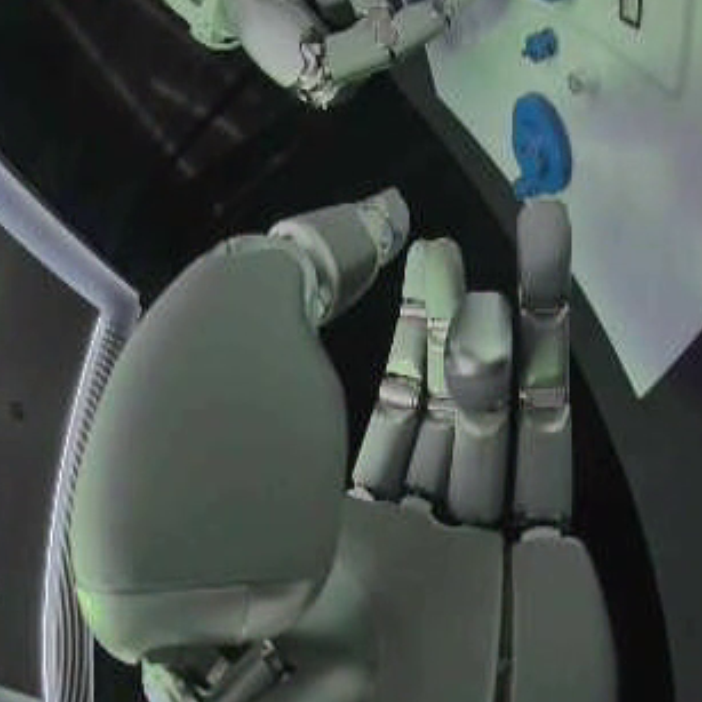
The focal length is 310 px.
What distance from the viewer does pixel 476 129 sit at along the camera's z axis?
27.8 cm

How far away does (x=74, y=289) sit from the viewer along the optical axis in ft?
3.401

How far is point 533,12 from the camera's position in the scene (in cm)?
11.1

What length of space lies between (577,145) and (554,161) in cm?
1.8

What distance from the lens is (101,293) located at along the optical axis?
1175 millimetres

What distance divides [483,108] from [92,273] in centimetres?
164.0

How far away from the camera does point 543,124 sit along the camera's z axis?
14.9 cm

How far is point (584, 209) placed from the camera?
0.157m

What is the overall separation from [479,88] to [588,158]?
0.142 m

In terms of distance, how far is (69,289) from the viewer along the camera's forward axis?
1015 millimetres

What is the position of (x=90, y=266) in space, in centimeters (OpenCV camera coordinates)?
(-125.0, -29.7, 111.9)

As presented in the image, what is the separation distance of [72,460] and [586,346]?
1591 mm

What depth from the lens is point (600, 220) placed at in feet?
0.476

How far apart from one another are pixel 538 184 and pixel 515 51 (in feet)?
0.250

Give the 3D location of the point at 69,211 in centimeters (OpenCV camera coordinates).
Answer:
(-139.0, -51.9, 105.0)

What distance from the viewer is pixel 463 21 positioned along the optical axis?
0.614 feet

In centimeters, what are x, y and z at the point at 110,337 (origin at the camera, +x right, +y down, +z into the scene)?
(-115.5, -2.8, 120.3)
